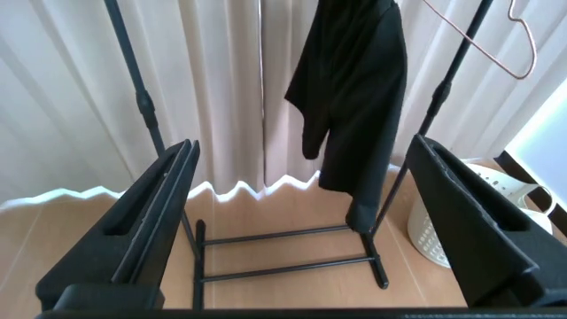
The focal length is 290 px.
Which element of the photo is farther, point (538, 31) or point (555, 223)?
point (555, 223)

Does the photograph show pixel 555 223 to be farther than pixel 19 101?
Yes

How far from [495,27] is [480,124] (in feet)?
1.89

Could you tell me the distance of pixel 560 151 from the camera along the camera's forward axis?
55.41 inches

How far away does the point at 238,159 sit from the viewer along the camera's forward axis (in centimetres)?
142.6

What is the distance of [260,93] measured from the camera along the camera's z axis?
1.13 meters

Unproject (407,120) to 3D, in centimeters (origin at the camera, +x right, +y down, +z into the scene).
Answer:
(62.4, -19.5, 140.5)

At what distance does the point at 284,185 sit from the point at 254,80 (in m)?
0.68

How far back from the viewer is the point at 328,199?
1.53 metres

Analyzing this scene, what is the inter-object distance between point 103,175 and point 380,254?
135.0 cm

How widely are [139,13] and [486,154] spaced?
1.91m

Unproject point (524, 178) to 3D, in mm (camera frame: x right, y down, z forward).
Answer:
(1361, 98, 1585)

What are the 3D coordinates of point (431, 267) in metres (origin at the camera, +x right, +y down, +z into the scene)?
(0.673, 0.472, 1.270)

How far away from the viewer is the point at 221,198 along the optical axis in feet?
4.98

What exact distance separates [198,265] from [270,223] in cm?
38.0

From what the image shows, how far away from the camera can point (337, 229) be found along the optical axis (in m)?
1.39

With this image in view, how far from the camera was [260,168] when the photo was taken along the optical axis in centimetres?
144.9

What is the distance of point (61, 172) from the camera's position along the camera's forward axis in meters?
1.33

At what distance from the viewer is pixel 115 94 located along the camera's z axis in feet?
3.43

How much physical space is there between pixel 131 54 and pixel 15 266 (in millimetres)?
1275
